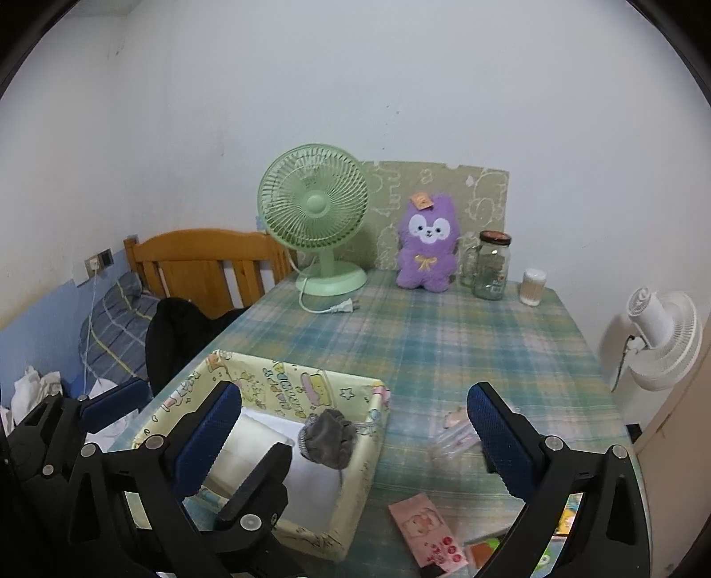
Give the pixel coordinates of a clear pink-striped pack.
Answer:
[453,431]

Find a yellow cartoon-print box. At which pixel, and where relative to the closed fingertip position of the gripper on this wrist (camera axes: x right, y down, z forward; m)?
(365, 463), offset (0.007, 0.077, 0.045)

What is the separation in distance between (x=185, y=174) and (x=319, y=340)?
2.601 ft

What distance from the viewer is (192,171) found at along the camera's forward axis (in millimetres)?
731

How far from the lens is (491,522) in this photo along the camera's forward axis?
0.178 metres

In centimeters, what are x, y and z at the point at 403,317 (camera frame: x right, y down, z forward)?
(9.5, 2.3, 51.4)

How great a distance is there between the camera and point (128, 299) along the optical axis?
89.2cm

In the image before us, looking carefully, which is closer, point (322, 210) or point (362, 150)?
point (322, 210)

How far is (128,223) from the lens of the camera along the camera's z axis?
94.8cm

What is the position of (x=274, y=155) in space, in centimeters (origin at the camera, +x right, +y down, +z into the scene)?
(-21.4, -41.0, 64.5)

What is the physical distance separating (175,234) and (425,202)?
870 mm

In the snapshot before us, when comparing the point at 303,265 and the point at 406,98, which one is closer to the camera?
the point at 406,98

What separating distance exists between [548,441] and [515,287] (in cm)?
64.6

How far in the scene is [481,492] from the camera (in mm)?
212

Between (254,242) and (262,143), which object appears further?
(254,242)

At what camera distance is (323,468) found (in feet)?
0.819

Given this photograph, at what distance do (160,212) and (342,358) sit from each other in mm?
991

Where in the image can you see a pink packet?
[427,529]

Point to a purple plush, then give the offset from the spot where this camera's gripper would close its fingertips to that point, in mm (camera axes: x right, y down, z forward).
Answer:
(427, 242), offset (158, -171, 435)

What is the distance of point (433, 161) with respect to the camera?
558 millimetres

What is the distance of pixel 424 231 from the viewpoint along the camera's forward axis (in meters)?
0.567
